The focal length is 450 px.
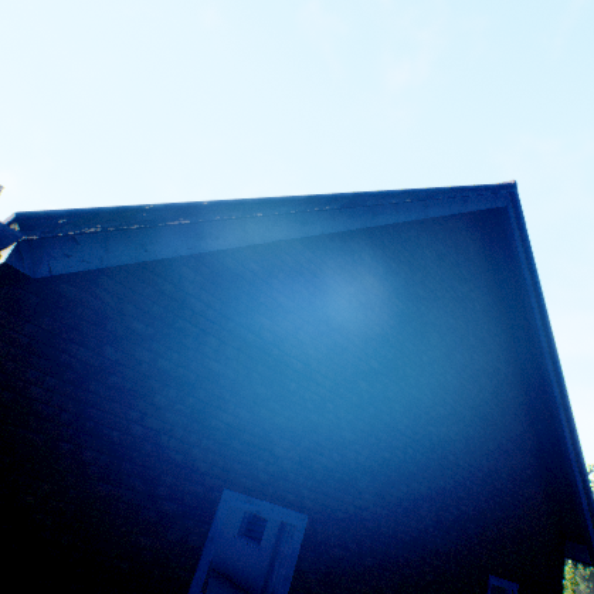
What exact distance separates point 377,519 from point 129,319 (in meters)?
3.52

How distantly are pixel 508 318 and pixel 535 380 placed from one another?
1.18 metres

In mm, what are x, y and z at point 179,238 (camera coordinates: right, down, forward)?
(-769, -386, 2932)

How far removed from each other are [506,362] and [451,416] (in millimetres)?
2061

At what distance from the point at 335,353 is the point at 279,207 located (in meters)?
1.87

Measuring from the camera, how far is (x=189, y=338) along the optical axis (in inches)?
140

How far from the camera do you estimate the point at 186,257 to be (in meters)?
3.56

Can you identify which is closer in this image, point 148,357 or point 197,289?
point 148,357

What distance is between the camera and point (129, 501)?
3.17 m

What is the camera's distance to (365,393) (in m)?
5.03

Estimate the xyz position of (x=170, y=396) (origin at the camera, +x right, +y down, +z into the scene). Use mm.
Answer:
(-935, 727, 3418)

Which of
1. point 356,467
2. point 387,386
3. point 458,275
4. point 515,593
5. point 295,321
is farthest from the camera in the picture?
point 515,593

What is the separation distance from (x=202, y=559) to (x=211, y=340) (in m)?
1.60

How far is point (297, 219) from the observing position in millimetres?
3708

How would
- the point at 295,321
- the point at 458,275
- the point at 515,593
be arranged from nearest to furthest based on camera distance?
the point at 295,321 < the point at 458,275 < the point at 515,593

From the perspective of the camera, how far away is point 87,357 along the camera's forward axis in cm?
300

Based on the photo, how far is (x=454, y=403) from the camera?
6389mm

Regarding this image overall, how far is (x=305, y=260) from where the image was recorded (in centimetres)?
450

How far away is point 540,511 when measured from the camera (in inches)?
324

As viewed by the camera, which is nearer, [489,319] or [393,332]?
[393,332]

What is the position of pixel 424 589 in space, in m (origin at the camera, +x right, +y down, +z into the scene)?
(1.48, 3.36, 5.58)

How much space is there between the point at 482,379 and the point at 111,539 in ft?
18.6

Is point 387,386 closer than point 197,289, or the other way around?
point 197,289
